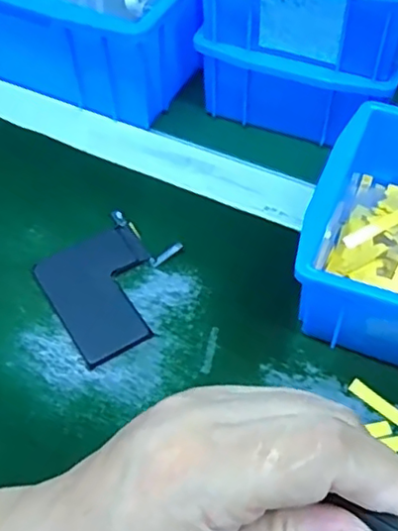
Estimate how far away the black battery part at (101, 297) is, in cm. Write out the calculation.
Opposite edges: (58, 318), (181, 243)
Real size ~ 8.2 cm
Size in the image = sqrt((181 - 58)**2 + (318 - 243)**2) = 144 px
Focal length ~ 610 px
Distance = focal length * real size / size in the image = 610 * 8.2 / 144 = 34.7 cm
